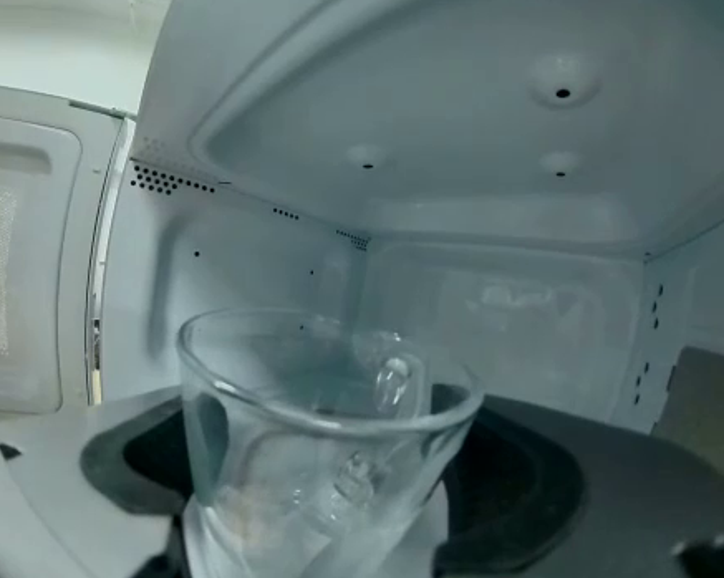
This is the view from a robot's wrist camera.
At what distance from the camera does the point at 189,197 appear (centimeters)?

14.3 cm

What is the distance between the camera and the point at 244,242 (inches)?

7.7 in

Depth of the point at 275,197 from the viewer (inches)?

7.4 in

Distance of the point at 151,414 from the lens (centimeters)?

5.8 cm

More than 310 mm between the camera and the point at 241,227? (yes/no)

no

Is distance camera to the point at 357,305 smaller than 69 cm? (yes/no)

yes

